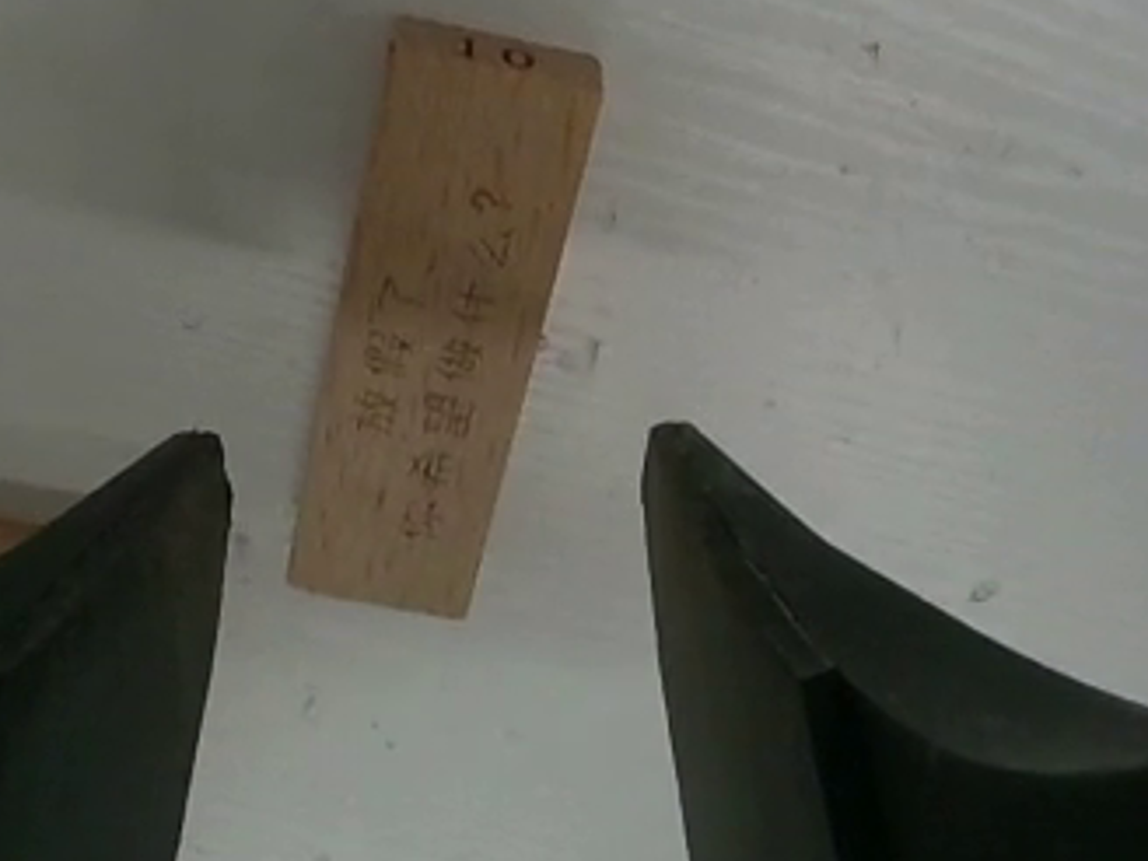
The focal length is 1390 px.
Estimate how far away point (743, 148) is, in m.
0.169
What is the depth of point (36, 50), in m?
0.165
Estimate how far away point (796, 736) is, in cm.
7.2
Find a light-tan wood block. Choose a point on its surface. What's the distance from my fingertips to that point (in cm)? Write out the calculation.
Where the fingertips would meet: pixel (434, 455), depth ≈ 14.9 cm
Light-tan wood block: pixel (488, 117), depth ≈ 15.4 cm
Ahead = object depth - fingertip depth = 15.4 - 14.9 = 0.5 cm
Right of the fingertips ≈ 0.6 cm
Down from the fingertips ≈ -3.7 cm
Total distance = sqrt(ahead^2 + right^2 + down^2) = sqrt(0.5^2 + 0.6^2 + (-3.7)^2) = 3.8 cm
